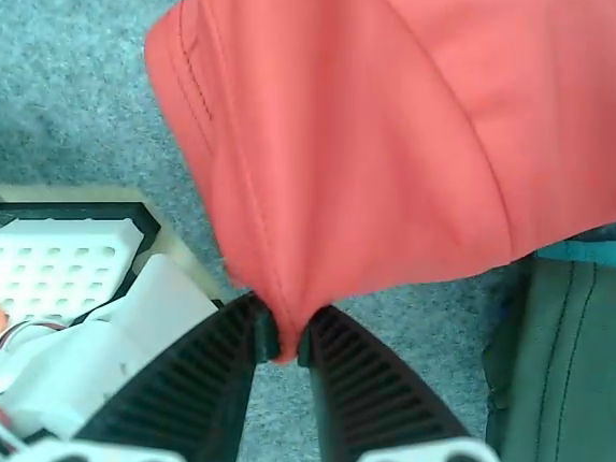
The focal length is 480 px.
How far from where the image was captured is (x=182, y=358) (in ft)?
0.329

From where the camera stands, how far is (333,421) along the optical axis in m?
0.088

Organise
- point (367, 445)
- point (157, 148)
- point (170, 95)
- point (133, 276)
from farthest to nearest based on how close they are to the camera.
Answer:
point (133, 276) → point (157, 148) → point (170, 95) → point (367, 445)

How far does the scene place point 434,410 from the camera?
0.088m

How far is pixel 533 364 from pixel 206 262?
133mm

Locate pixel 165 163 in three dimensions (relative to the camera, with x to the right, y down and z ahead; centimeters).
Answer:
(-5.5, -2.6, 18.9)

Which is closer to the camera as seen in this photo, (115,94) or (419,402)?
(419,402)

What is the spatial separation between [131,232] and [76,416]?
0.081 m

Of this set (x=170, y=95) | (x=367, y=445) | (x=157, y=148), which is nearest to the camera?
(x=367, y=445)

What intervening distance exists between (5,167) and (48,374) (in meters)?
0.093

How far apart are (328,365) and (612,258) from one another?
134 mm

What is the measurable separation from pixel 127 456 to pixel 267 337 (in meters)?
0.053

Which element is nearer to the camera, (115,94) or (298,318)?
(298,318)

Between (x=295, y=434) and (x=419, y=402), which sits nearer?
(x=419, y=402)

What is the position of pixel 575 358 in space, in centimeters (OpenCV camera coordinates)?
(9.3, 4.4, 16.7)

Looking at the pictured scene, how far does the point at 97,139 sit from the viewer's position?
18.6cm

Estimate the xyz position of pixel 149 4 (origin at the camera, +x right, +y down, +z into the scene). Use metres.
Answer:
(-0.053, -0.076, 0.163)

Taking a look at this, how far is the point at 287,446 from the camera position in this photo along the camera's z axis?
257mm

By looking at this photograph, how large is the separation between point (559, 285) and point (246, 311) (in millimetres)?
108

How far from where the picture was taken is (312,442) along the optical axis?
10.04 inches

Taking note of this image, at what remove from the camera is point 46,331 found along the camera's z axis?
0.599 feet

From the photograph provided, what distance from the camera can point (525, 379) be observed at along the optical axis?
6.80 inches

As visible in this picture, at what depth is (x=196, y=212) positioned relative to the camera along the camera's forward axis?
7.77 inches
